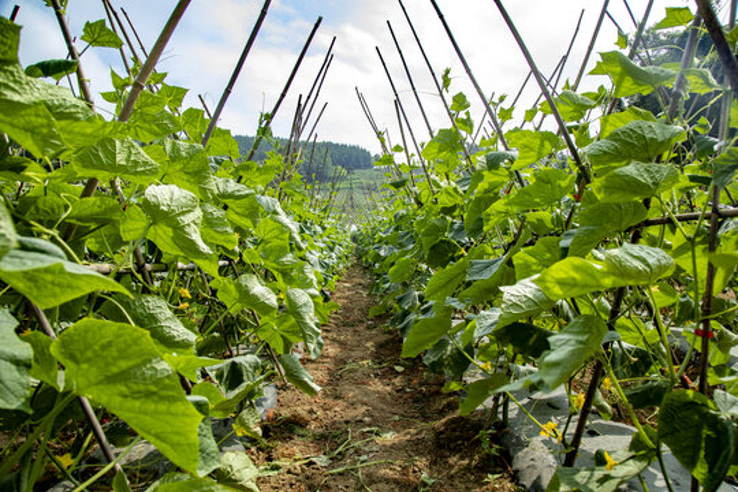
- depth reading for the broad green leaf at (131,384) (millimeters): 478
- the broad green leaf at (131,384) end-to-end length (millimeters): 180
